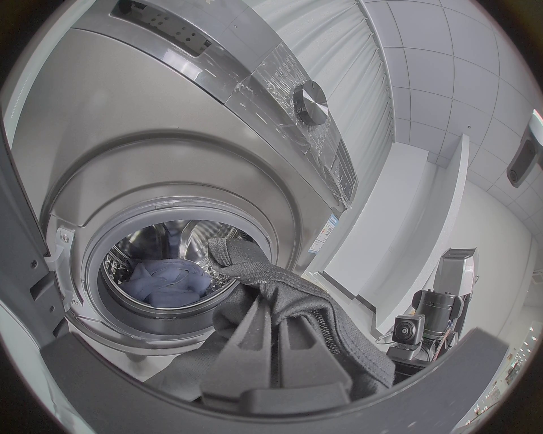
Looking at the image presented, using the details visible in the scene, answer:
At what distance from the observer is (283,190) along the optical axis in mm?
219

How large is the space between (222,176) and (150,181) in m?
0.077

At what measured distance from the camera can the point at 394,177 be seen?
198.7 cm

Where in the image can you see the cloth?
(293, 294)

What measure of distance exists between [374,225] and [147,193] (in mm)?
2602

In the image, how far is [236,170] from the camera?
16.6 cm

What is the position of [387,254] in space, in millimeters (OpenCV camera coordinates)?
(1832, 594, 1895)

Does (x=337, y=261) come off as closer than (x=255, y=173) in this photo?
No

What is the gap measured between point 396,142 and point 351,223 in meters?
1.870

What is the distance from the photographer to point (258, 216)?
220mm

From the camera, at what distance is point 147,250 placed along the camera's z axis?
0.400 metres

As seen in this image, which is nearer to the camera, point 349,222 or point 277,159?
point 277,159

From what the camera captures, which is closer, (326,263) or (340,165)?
(340,165)

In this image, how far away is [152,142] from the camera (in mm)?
101

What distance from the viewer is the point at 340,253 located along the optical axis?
222.6cm

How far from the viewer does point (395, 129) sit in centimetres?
183.5

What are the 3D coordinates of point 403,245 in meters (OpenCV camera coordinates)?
(2.079, 0.445, 1.789)

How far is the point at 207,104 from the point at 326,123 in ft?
0.576
